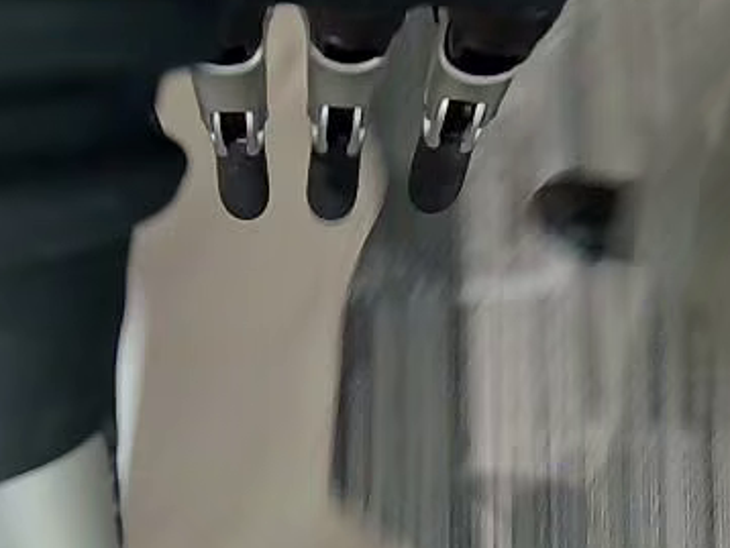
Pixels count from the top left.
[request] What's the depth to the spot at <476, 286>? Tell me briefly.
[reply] 26.2 inches, roughly.
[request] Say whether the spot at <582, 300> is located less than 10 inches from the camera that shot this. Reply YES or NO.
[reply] NO.
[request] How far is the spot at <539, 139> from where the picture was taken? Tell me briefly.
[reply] Maybe 27.2 inches.
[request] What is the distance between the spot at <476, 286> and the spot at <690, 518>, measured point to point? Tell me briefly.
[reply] Around 11.4 inches, point to point.
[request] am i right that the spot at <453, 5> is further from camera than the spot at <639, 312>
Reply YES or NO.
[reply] NO.
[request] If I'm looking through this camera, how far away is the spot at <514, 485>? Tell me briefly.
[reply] Its depth is about 23.7 inches.
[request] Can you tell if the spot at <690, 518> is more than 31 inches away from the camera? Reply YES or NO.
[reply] NO.
